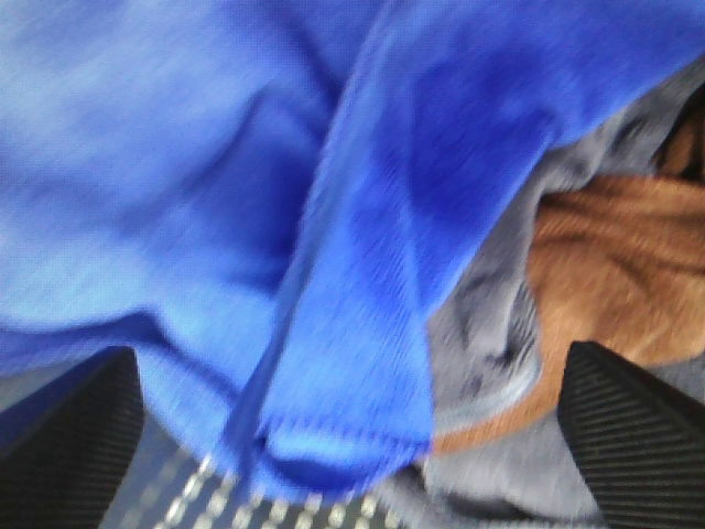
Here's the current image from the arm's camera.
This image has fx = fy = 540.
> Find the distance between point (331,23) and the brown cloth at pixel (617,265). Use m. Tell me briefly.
It's about 0.109 meters.
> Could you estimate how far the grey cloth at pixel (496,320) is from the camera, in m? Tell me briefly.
Close to 0.170 meters.
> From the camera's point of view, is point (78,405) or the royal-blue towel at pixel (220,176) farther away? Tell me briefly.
It would be the royal-blue towel at pixel (220,176).
